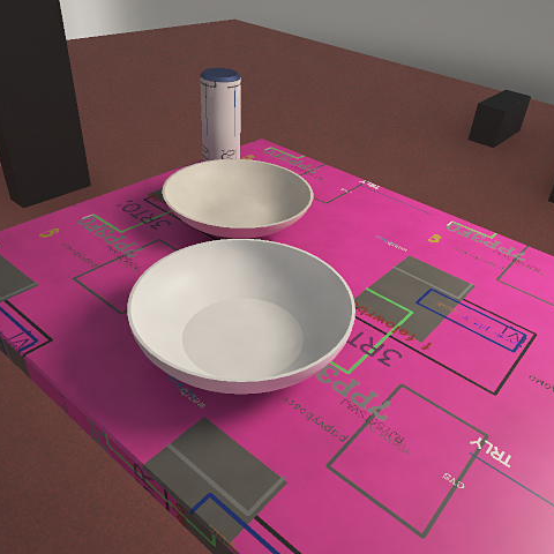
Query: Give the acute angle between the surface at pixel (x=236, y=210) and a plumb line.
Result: Approx. 90°.
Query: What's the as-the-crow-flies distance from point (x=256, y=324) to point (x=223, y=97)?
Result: Approx. 35 cm.
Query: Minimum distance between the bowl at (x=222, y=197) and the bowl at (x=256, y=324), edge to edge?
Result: Approx. 4 cm.
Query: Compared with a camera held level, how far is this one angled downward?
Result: Approx. 36°.
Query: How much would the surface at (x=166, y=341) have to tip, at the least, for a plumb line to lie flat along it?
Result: Approx. 58°.
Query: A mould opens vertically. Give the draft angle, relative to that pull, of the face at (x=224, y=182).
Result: Approx. 53°.
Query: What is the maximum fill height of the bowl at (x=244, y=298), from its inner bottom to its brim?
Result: Approx. 4 cm.
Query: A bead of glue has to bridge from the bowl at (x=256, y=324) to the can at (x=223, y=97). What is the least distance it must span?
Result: Approx. 25 cm.
